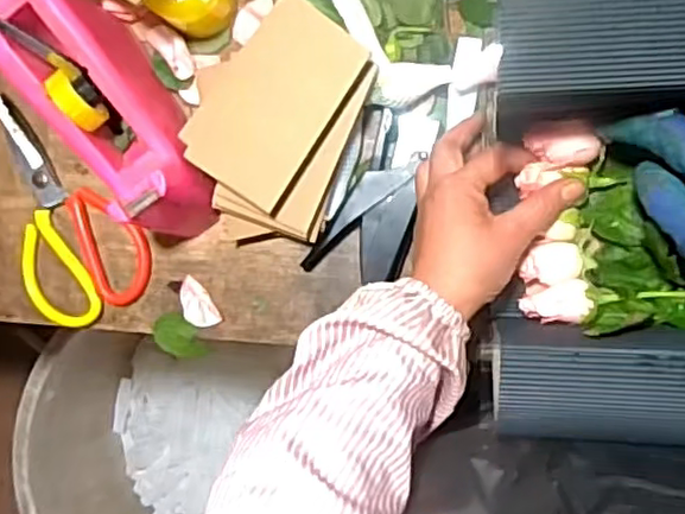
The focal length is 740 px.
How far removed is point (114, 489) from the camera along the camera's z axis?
1267 mm

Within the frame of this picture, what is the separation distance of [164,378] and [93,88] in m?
0.841

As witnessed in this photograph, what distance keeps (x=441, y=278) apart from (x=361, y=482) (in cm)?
13.0

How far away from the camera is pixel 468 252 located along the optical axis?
18.31 inches

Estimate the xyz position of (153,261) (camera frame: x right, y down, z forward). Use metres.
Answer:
(-0.155, 0.002, 0.623)

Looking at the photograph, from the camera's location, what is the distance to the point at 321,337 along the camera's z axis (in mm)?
461

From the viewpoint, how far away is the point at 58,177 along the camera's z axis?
24.75 inches

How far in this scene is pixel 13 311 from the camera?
2.090 feet

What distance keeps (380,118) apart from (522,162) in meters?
0.131

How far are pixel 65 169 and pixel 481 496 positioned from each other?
0.423 metres

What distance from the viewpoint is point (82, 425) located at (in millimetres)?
1183

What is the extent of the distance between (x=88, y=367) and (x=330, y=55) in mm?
795

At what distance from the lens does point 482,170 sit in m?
0.480

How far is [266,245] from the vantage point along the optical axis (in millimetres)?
606

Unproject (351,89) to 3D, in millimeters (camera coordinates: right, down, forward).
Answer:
(8, -126, 548)

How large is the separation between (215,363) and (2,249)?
68.3 cm

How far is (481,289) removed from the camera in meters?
0.467

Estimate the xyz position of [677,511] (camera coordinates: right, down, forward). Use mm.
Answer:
(179, 135, 398)
